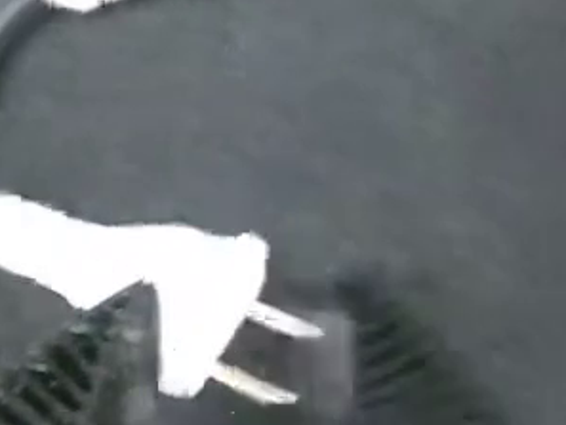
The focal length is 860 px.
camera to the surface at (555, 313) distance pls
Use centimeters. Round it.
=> 14cm
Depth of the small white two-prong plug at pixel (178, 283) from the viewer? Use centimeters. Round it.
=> 12cm
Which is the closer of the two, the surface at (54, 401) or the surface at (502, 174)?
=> the surface at (54, 401)
